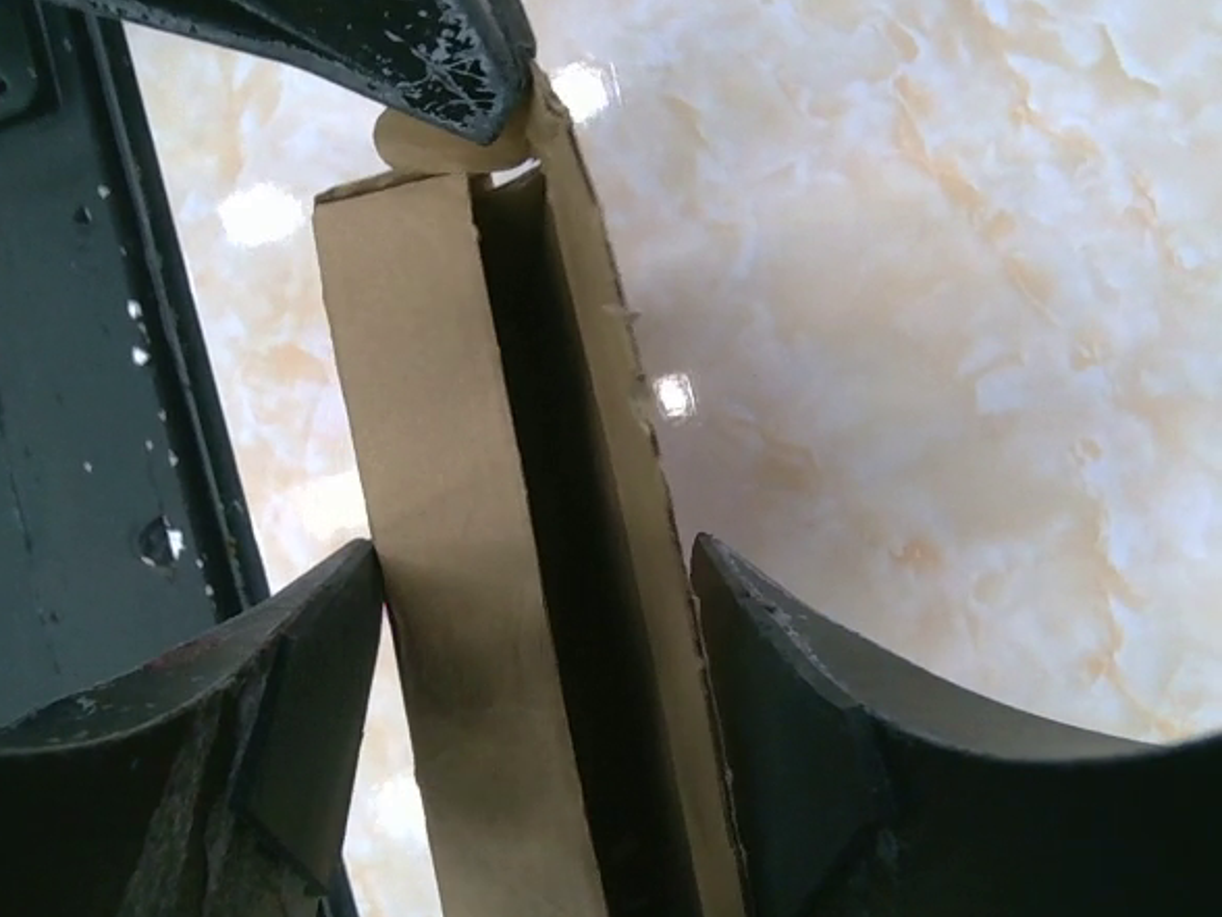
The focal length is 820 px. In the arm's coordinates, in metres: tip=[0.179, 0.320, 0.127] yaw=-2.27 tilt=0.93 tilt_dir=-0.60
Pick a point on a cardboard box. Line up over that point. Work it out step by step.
Cardboard box: pixel (562, 720)
Spot straight below the gripper: (538, 558)
Error right in the picture ~ 0.007 m
Error up in the picture ~ -0.024 m
Picture right, in the arm's axes = (cos(yaw), sin(yaw)) = (cos(-2.27), sin(-2.27)) = (-0.644, -0.765)
Picture up, in the arm's axes = (-sin(yaw), cos(yaw)) = (0.765, -0.644)
Move = error right * picture right + error up * picture up = 0.007 * (-0.644, -0.765) + (-0.024) * (0.765, -0.644) = (-0.023, 0.010) m
Target = tip + move = (0.179, 0.320) + (-0.023, 0.010) = (0.156, 0.330) m
Length of the move = sqrt((-0.023)**2 + 0.010**2) = 0.025 m
Already lined up (within 0.02 m)? 0.025 >= 0.02, so no
